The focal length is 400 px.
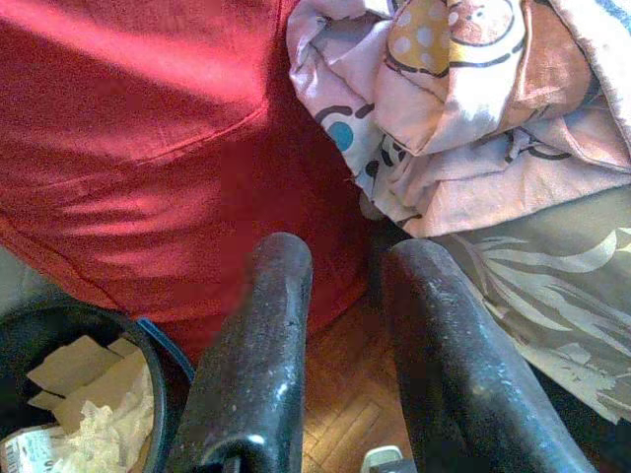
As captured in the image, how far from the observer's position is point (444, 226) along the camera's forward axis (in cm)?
32.7

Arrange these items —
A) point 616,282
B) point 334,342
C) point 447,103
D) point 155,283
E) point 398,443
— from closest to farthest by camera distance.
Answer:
point 447,103
point 616,282
point 155,283
point 398,443
point 334,342

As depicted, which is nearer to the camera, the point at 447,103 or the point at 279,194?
the point at 447,103

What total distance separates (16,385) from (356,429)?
0.466 m

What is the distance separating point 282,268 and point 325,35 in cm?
34.1

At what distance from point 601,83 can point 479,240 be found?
15.9 cm

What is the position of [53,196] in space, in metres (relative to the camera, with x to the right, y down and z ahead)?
(-0.188, -0.029, 0.281)

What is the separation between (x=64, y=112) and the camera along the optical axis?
237 millimetres

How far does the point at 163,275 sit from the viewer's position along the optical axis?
1.342 feet

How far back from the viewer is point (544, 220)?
0.318 meters

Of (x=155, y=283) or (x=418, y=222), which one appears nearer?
(x=418, y=222)

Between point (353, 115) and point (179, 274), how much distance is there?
24.3cm

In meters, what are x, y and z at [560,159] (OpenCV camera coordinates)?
(0.186, -0.060, 0.297)

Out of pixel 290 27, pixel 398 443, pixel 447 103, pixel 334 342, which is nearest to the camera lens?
pixel 447 103

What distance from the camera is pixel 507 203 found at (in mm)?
315

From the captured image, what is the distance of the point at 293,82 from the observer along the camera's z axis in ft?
1.188

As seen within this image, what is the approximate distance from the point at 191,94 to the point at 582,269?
33.6 centimetres

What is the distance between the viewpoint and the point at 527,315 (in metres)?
0.394

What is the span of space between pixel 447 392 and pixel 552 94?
27.9 centimetres

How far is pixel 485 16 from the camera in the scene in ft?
0.857

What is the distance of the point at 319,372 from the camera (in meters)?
0.653

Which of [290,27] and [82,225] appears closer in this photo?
[82,225]

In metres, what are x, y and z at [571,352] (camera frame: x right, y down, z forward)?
(0.258, 0.117, 0.396)
